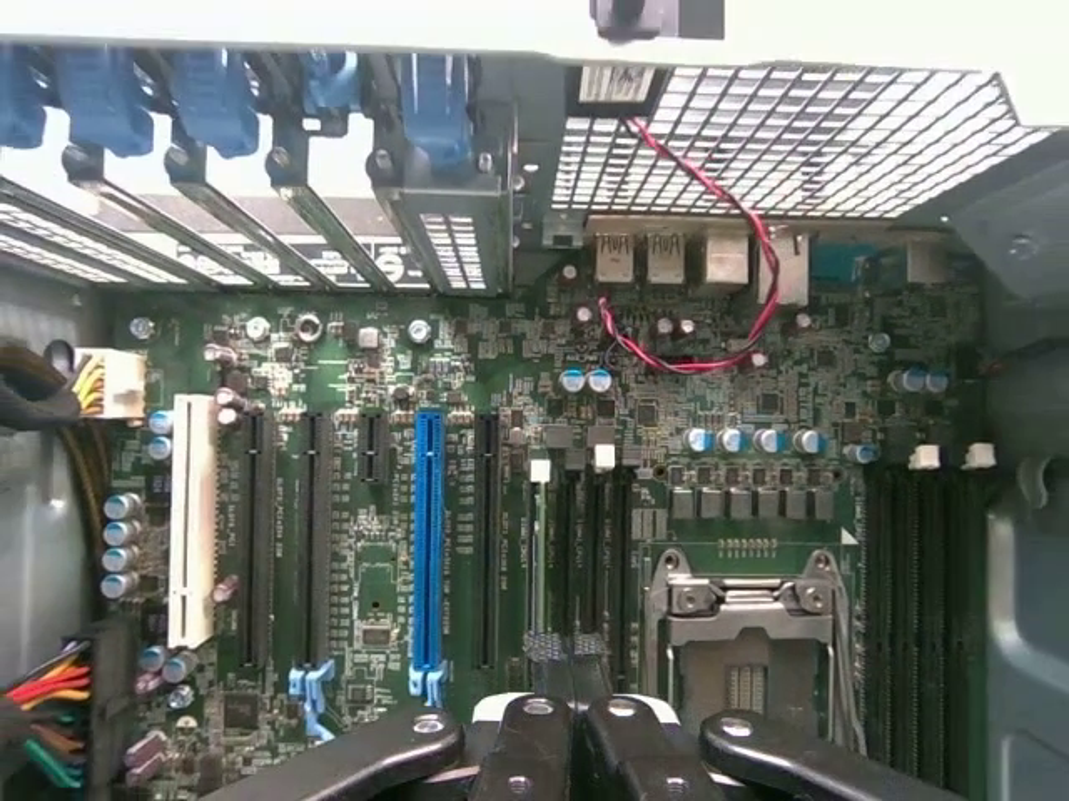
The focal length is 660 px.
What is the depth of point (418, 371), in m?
0.240
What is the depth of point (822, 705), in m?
0.239
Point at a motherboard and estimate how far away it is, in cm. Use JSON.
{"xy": [458, 491], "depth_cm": 23.9}
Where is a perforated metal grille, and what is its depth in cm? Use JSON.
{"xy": [804, 141], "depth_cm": 15.3}
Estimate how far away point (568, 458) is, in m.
0.224
